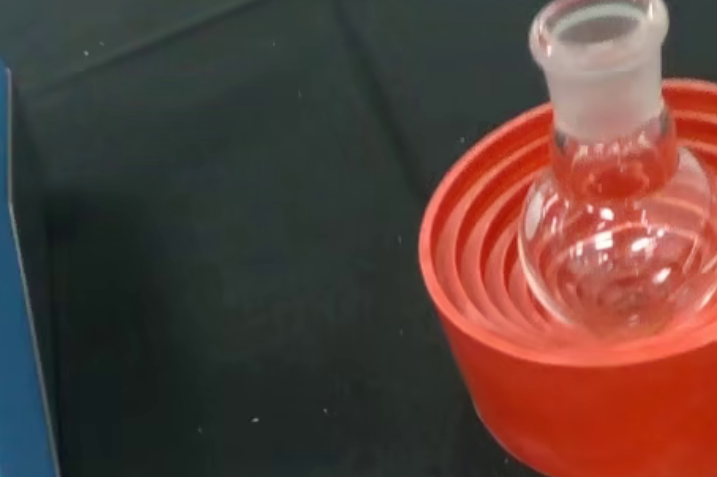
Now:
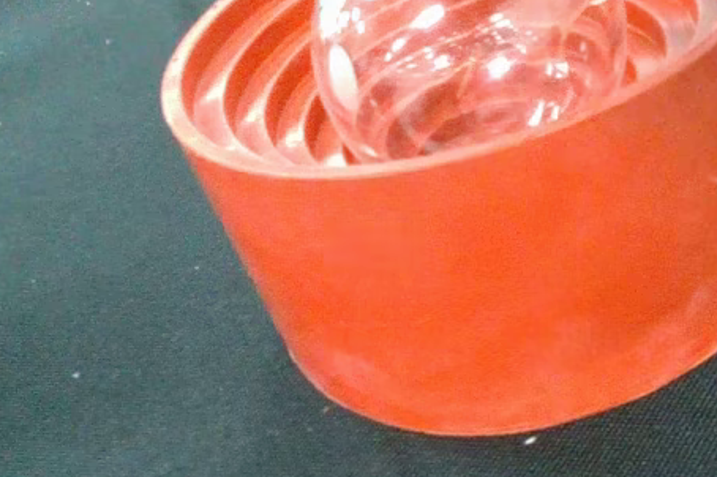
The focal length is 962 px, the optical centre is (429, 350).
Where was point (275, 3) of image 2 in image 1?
[481, 171]
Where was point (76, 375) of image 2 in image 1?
[325, 410]
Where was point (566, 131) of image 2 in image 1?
[692, 352]
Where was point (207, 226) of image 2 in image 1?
[405, 292]
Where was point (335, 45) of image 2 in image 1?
[534, 235]
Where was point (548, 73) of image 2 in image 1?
[677, 268]
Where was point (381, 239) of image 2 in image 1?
[569, 395]
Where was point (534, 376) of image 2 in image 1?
[653, 467]
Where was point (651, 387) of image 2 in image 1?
out of view
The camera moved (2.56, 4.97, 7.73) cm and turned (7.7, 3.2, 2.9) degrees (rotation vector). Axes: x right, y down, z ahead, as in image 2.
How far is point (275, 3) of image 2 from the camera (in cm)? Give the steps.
Same point in image 1: (481, 171)
Lens distortion: small
Without the rotation = (481, 171) rotated by (-7.7, -3.2, -2.9) degrees = (421, 301)
Shift in y = 301 - 3 = 298 px
Pixels from centre = 301 - 350 = -49 px
Depth = (focal length * move down - pixels from centre * move ahead) / shift = (962 * 4.97 - (-49) * 7.73) / 298 = (4781.14 - (-378.77)) / 298 = 5159.91 / 298 = 17.3 cm
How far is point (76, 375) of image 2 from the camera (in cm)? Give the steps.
Same point in image 1: (325, 410)
Lens distortion: small
Without the rotation = (325, 410) rotated by (-7.7, -3.2, -2.9) degrees = (274, 549)
Shift in x = 274 - 76 = 198 px
Pixels from centre = 274 - 429 = -155 px
Depth = (focal length * move right - pixels from centre * move ahead) / shift = (962 * 2.56 - (-155) * 7.73) / 198 = (2462.72 - (-1198.15)) / 198 = 3660.87 / 198 = 18.5 cm
